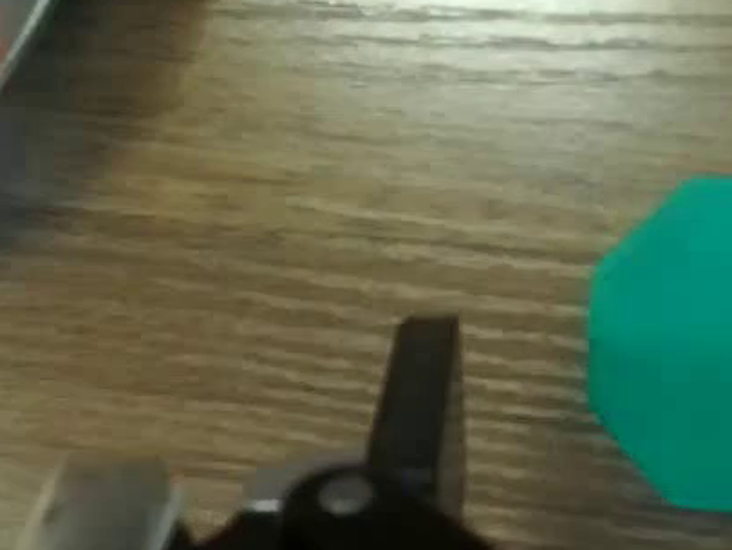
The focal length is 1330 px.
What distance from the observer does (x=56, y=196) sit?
0.741 ft

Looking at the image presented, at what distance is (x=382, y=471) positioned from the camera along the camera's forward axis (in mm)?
124

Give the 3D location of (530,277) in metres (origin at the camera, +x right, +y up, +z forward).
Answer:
(0.025, 0.000, 0.196)

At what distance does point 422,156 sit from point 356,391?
1.46 inches

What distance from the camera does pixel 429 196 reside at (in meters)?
0.203

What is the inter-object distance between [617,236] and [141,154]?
79mm

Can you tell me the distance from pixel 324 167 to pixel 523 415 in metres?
0.050

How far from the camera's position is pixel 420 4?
0.673 ft

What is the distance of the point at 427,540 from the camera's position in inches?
4.34

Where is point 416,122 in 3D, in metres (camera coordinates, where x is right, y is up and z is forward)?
(0.008, 0.023, 0.204)

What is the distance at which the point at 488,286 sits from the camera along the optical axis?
198mm

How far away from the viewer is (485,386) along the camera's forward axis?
0.647ft

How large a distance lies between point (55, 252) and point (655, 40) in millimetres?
103

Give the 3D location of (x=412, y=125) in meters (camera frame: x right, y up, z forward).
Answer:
(0.007, 0.023, 0.204)

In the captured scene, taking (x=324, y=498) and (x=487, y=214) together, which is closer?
(x=324, y=498)

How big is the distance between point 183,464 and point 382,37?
0.073 m

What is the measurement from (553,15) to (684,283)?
5.2cm

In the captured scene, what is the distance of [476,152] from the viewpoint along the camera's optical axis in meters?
0.200

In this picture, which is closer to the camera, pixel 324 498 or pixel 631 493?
pixel 324 498

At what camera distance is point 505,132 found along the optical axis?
0.198 m
